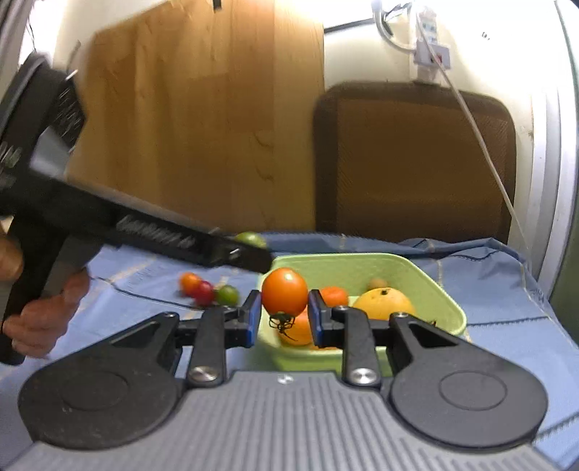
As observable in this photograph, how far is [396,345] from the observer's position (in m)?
0.08

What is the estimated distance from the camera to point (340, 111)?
15.07 inches

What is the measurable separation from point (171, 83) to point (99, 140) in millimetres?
263

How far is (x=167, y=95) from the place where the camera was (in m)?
0.46

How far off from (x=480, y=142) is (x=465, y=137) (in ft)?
0.29

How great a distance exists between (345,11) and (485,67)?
0.27 m

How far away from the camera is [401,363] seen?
0.222 feet

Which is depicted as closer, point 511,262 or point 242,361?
point 242,361

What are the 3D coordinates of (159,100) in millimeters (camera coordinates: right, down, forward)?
(-265, -277, 467)

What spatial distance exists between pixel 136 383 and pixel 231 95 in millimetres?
480

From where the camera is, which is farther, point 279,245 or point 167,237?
point 279,245

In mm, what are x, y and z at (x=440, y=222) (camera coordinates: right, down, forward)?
(264, -19, 402)

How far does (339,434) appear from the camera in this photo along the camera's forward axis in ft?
0.13

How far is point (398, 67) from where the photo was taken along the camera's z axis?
353 mm

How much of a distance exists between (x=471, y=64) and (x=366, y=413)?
530 mm

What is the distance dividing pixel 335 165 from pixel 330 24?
10.34 inches

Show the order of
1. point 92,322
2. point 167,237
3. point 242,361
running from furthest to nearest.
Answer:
point 92,322
point 242,361
point 167,237

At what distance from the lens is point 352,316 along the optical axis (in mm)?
90

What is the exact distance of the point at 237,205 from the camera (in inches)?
19.36

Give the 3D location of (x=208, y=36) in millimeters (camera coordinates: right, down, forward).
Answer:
(-149, -383, 402)

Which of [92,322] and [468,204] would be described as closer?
[92,322]

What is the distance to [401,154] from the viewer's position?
38.4cm

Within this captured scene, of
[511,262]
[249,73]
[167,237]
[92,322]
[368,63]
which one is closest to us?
[167,237]
